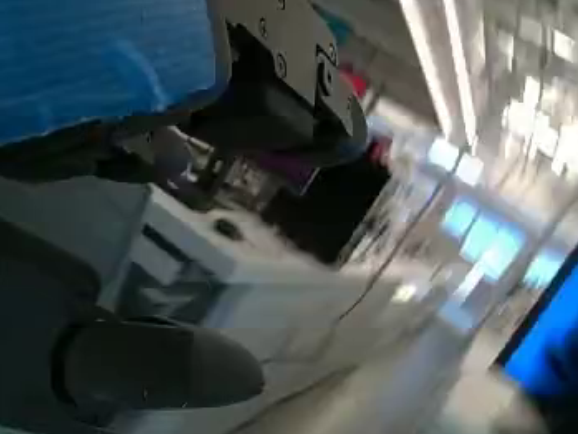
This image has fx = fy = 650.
* **further back: point (x=305, y=327) or point (x=454, y=156):** point (x=454, y=156)
* **foreground pick, point (x=285, y=333) vs point (x=505, y=254):** point (x=285, y=333)
* **point (x=502, y=9) camera depth (metres):** 5.1
* **point (x=315, y=338) → point (x=505, y=254) length (metres):** 2.7
* **nearest to cam (point (x=315, y=338)|point (x=469, y=285)):** point (x=315, y=338)
* **distance between point (x=454, y=156) and point (x=285, y=333) (metres):** 3.4
